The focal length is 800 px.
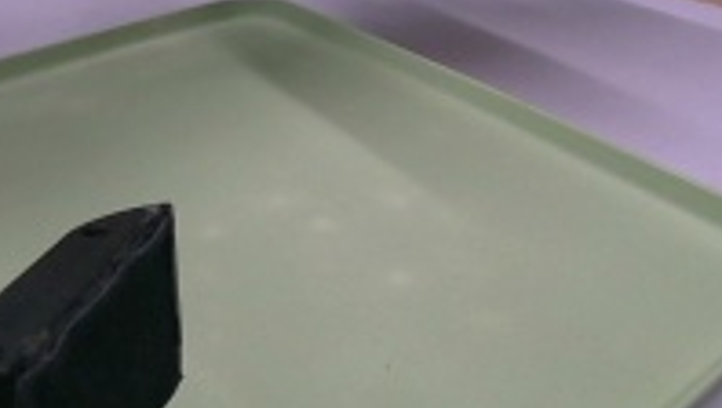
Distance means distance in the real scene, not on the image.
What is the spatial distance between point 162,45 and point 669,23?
313mm

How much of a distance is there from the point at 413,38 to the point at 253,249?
0.23 metres

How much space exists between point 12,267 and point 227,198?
0.09 meters

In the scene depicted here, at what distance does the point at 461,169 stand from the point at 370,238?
62 millimetres

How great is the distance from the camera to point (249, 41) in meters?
0.47

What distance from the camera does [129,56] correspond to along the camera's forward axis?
18.07 inches

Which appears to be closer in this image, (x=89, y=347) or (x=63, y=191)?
(x=89, y=347)

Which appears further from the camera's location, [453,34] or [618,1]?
[618,1]

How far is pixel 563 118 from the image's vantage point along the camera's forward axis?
39.1cm

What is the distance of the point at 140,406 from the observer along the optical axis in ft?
0.28

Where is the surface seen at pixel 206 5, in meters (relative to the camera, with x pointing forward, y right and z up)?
(0.497, -0.096, 0.124)

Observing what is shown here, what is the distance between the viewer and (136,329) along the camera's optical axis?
0.273ft

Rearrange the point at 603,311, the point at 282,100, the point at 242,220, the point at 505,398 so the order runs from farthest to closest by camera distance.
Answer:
the point at 282,100 > the point at 242,220 > the point at 603,311 > the point at 505,398

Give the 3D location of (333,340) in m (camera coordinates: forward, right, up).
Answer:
(0.261, -0.009, -0.045)

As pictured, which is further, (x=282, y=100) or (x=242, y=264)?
(x=282, y=100)

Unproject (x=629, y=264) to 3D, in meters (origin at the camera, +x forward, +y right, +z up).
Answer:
(0.288, 0.099, -0.022)

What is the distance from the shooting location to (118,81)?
1.414 feet

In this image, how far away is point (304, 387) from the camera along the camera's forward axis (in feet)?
0.80

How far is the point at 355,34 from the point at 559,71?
117 mm

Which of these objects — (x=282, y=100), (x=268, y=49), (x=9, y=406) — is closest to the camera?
(x=9, y=406)

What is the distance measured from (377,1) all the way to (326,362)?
0.34 m

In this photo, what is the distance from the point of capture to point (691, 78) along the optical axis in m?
0.42

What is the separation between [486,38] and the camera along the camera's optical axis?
0.48 meters
